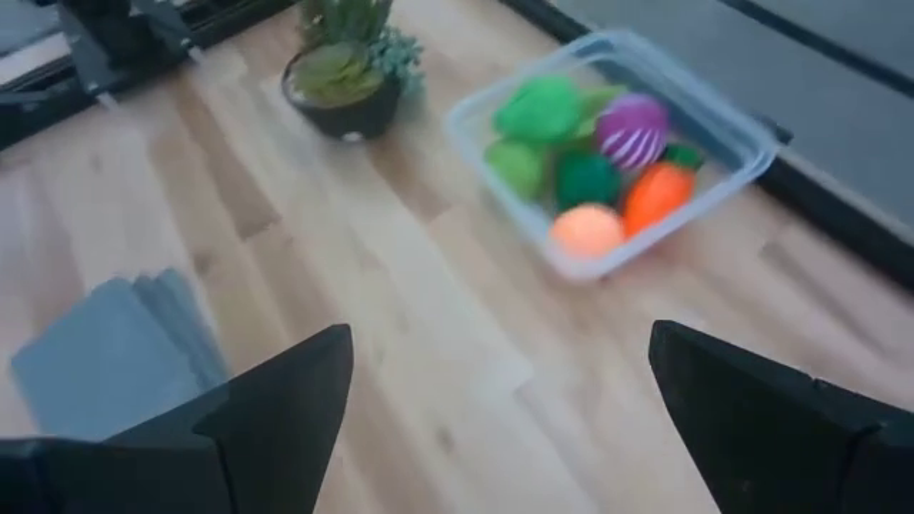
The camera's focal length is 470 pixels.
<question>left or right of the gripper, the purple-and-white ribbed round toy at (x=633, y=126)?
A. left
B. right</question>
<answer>B. right</answer>
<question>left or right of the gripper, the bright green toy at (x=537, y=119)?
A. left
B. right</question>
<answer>B. right</answer>
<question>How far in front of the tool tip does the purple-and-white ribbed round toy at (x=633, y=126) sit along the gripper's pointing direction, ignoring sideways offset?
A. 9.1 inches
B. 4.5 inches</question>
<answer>A. 9.1 inches</answer>
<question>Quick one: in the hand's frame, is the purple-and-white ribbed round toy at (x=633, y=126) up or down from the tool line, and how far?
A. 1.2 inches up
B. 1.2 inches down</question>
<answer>A. 1.2 inches up</answer>
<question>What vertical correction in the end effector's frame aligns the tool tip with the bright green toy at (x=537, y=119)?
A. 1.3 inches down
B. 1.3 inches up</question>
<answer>B. 1.3 inches up</answer>
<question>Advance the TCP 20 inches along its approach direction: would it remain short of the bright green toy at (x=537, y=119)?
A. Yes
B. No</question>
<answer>B. No</answer>
